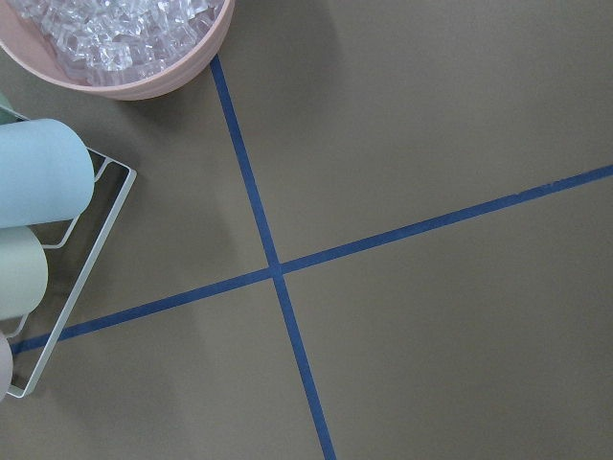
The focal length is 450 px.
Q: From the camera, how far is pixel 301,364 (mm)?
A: Depth: 408 millimeters.
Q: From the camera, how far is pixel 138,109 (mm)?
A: Depth: 425 millimeters.
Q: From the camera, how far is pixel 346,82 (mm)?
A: Depth: 423 millimeters.
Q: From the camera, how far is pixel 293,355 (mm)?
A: Depth: 408 millimeters.
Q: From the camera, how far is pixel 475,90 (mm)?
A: Depth: 421 millimeters.
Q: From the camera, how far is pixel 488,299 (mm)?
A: Depth: 409 millimeters.
